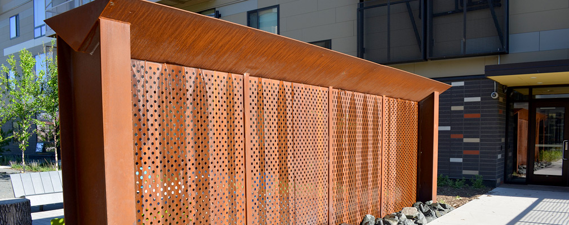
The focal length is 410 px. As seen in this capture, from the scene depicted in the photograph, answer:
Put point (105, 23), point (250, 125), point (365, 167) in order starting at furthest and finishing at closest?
1. point (365, 167)
2. point (250, 125)
3. point (105, 23)

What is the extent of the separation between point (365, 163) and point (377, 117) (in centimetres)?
98

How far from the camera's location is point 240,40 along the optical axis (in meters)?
4.50

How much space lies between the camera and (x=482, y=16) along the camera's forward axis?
39.8ft

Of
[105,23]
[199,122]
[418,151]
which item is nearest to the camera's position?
[105,23]

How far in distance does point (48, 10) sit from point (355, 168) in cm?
1767

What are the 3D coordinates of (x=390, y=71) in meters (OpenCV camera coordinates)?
(1.90, -0.74, 7.42)

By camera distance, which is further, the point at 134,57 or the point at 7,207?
the point at 7,207

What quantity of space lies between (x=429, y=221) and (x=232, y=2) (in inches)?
494

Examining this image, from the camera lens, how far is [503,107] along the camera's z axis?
12766 mm

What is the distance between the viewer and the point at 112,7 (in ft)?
10.8

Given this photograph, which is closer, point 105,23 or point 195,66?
point 105,23

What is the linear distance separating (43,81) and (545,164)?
57.3 feet

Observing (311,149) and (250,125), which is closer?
(250,125)

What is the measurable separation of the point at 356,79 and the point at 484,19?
7230 millimetres

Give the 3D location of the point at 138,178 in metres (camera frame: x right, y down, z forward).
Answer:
(-1.35, 0.61, 3.82)

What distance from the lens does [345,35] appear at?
1489cm

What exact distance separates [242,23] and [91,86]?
1374 cm

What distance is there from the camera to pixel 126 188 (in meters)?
3.44

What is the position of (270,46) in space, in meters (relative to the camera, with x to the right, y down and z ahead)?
(-0.17, -0.78, 4.95)

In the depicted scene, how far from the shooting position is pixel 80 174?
3.72m

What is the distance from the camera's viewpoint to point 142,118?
12.8 ft

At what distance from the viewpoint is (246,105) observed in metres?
5.11
